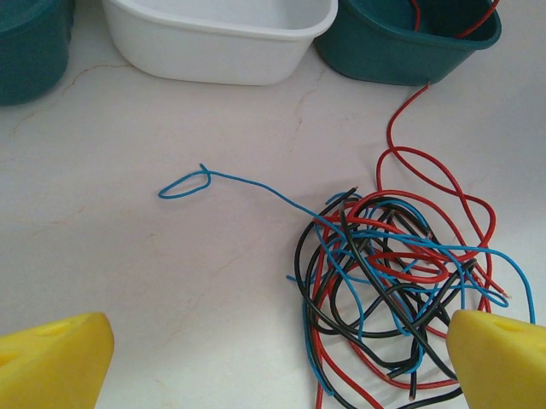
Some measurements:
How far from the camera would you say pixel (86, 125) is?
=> 21.4 cm
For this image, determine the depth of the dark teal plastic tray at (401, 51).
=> 26.1 cm
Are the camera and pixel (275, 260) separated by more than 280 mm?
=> no
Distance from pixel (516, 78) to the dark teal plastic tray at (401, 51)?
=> 22.4 cm
